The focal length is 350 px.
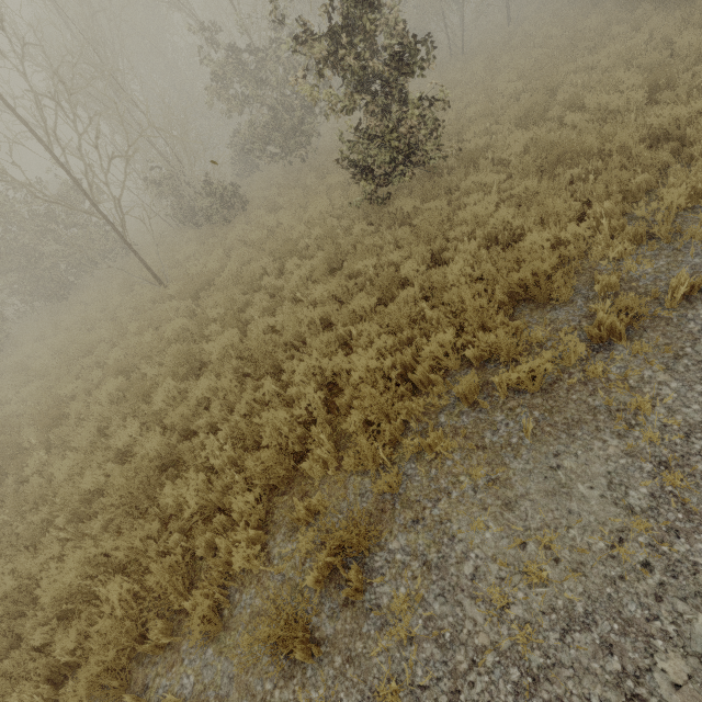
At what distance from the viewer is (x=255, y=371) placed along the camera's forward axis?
6.76 metres

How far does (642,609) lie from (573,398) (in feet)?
6.08

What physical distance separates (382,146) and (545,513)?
24.8ft

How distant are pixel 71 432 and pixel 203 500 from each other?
4834 mm

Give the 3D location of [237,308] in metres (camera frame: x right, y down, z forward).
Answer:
(-2.80, -1.04, 8.67)

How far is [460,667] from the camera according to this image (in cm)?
267

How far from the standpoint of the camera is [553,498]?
3186 millimetres

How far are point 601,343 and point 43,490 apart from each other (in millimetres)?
9043

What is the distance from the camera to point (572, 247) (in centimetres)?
496

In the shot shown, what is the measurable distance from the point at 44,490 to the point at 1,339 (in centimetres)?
1275

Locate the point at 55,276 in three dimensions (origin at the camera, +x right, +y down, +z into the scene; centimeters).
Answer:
(-1297, -325, 1540)

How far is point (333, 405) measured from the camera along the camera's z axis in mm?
5363

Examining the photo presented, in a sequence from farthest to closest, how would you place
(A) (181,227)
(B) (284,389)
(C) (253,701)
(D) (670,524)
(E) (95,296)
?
(A) (181,227)
(E) (95,296)
(B) (284,389)
(C) (253,701)
(D) (670,524)

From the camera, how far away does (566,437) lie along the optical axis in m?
3.51

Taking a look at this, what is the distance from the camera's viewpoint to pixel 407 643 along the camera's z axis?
2.89 m

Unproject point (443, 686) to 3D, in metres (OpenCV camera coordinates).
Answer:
(0.70, 2.51, 2.63)

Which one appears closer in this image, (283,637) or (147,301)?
(283,637)

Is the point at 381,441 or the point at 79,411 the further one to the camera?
the point at 79,411

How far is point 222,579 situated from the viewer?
3.77 metres

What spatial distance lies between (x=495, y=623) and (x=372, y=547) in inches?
47.7

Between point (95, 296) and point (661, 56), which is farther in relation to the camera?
point (95, 296)

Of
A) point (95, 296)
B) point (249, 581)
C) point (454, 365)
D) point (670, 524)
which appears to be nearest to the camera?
point (670, 524)

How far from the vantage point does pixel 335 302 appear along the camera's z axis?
7148mm
